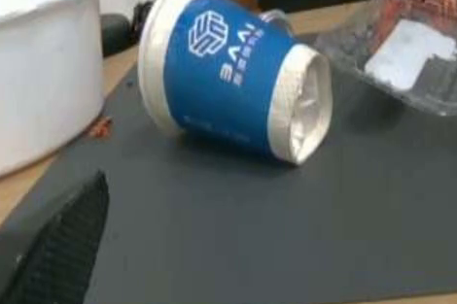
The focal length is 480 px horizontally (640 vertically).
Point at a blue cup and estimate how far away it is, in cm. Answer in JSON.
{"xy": [231, 71], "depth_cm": 29.6}
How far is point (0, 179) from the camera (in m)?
0.354
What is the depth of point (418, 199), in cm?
25.7
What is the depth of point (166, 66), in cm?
31.7
